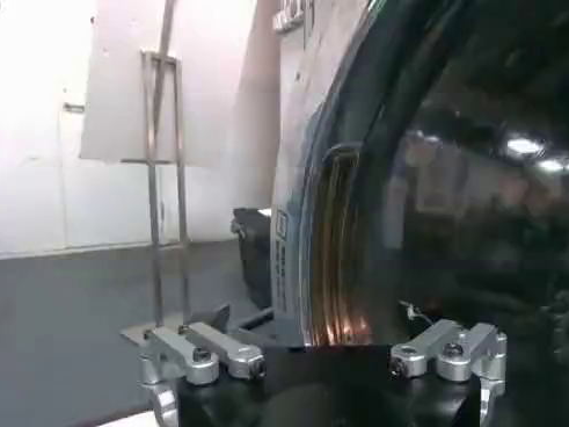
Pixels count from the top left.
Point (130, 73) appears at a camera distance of 1.288 m.
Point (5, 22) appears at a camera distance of 2.558 m.
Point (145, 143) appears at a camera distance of 1.412 m.
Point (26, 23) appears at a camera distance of 2.608 m.
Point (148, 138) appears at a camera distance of 1.410 m.
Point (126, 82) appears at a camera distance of 1.287 m.
